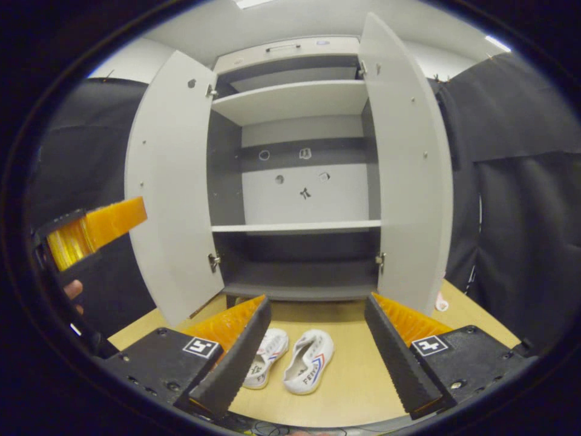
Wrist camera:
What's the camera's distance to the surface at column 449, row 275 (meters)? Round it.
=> Its depth is about 0.85 m.
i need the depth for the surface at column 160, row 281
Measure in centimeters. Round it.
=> Estimated at 33 cm.
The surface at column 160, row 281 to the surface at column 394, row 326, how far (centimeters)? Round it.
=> Roughly 43 cm in a straight line.
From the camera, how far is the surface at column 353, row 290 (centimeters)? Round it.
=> 45 cm.
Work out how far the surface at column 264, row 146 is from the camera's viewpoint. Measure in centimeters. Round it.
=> Roughly 73 cm.
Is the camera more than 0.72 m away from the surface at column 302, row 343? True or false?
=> false
